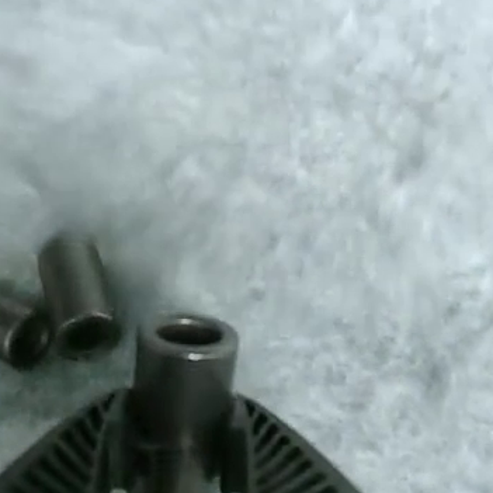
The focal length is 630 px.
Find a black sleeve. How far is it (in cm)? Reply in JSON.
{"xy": [184, 361], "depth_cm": 11.2}
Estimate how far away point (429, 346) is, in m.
0.189
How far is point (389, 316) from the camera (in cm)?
19.4
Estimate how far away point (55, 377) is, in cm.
18.5
